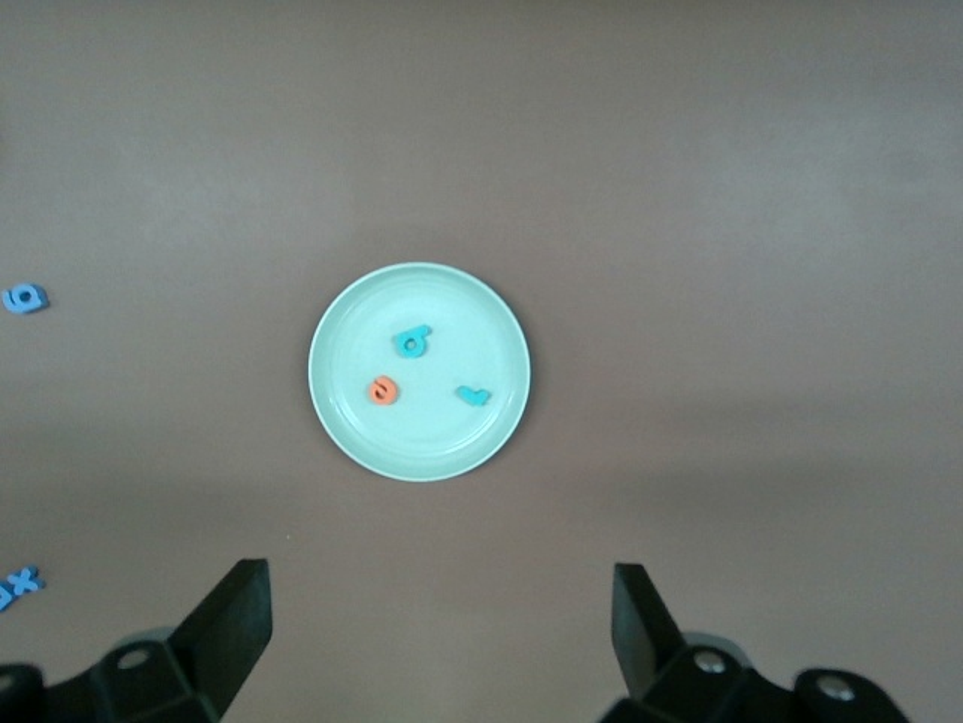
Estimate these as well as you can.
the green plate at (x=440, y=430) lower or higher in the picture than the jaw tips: higher
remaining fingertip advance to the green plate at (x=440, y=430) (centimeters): 38.4
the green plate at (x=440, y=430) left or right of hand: left
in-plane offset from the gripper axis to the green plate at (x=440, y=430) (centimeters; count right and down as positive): (-2.8, 4.7)
